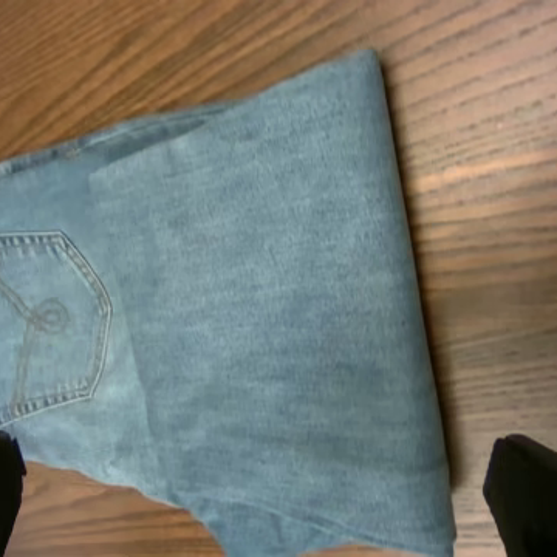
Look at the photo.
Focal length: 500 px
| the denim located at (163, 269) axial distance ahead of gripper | 17.9 centimeters. |
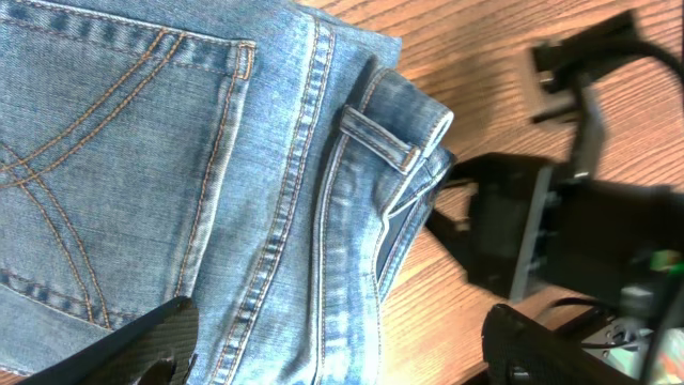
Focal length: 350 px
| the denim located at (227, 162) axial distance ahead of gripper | 7.7 centimeters. |
